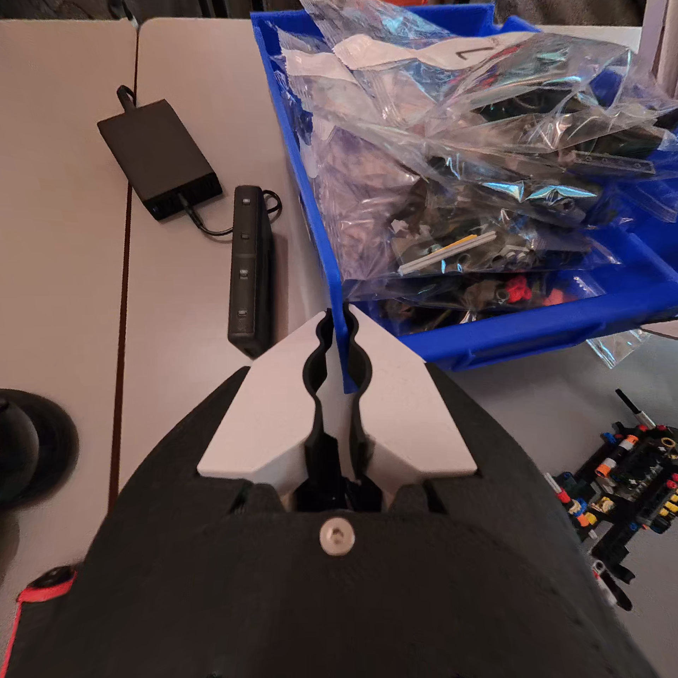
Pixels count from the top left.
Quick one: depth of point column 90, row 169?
From where the picture was taken, point column 90, row 169 is about 285 mm away.
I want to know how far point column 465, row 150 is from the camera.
From the lens, point column 465, row 150 is about 137 mm away.
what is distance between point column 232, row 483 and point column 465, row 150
The distance from point column 232, row 483 to point column 465, row 150 is 166 mm.
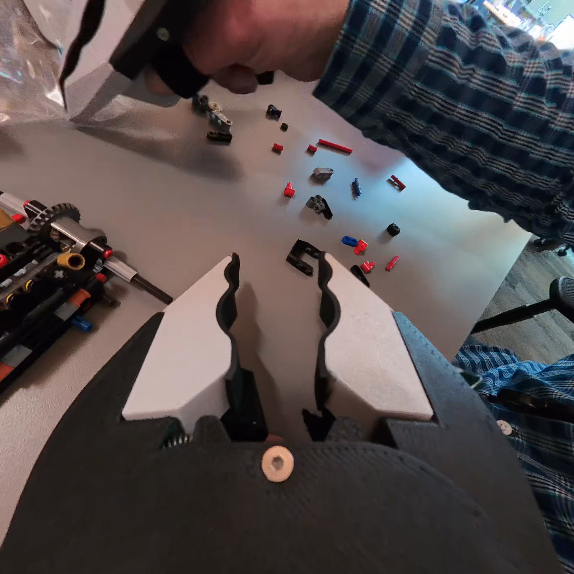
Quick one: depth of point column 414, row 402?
From where the picture was taken, point column 414, row 402 is about 65 mm away.
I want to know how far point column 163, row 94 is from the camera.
From the lens, point column 163, row 94 is about 171 mm away.
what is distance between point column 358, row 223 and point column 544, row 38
The distance from point column 358, row 223 to point column 544, row 38 is 5905 mm.
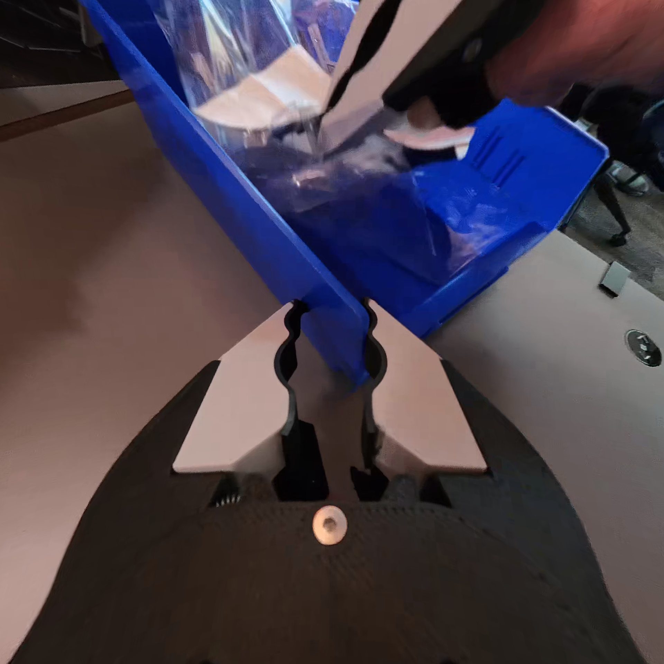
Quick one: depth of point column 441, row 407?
From where the picture was taken, point column 441, row 407 is about 76 mm away.
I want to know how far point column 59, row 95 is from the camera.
From the lens, point column 59, row 95 is about 264 mm away.
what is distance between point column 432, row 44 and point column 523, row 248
The distance from point column 432, row 44 to point column 523, row 248 is 161 mm.
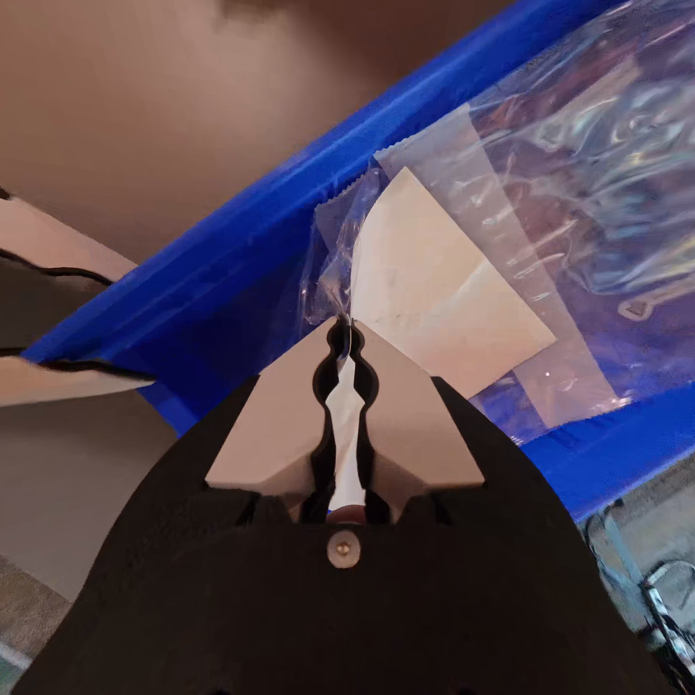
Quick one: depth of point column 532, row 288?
From where the picture was taken, point column 532, row 288 is about 134 mm away.
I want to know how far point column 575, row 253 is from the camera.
From the lens, point column 575, row 253 is about 129 mm away.
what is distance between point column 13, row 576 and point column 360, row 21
The distance from point column 13, row 576 to point column 360, row 21 is 1870 mm.
